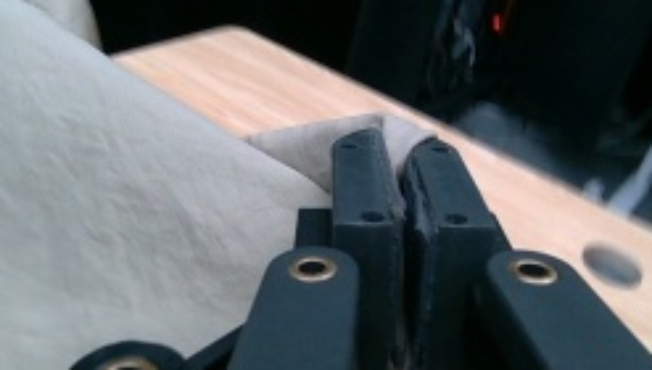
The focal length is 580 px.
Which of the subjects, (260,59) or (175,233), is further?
(260,59)

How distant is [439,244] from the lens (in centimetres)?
7.4

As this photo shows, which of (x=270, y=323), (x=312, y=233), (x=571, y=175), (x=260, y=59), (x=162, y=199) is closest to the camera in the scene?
(x=270, y=323)

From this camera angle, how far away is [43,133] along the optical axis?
4.83 inches

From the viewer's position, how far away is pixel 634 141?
6.478 feet

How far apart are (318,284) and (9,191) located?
81 millimetres

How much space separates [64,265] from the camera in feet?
0.343

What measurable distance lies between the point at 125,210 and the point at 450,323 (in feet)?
0.207

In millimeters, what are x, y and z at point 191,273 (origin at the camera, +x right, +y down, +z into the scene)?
(-23, 15, 100)

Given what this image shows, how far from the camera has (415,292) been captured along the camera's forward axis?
8.2cm

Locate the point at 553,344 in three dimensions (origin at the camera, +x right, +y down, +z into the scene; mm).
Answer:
(23, 16, 58)

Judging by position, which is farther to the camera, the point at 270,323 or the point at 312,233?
the point at 312,233

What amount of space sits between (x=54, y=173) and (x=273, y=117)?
484 mm

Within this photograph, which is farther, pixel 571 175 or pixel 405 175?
pixel 571 175

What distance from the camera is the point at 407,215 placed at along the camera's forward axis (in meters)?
0.088

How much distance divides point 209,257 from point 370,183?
0.111ft

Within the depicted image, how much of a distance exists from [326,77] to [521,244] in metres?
0.320

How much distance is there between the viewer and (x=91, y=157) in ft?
0.384

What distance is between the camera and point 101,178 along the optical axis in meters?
0.113

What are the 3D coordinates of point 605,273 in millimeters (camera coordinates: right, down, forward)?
(232, 73, 471)

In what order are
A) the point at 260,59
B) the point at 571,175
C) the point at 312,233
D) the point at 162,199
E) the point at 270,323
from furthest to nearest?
the point at 571,175 → the point at 260,59 → the point at 162,199 → the point at 312,233 → the point at 270,323

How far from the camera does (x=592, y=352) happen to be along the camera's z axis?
0.057 meters

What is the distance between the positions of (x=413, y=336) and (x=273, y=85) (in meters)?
0.592
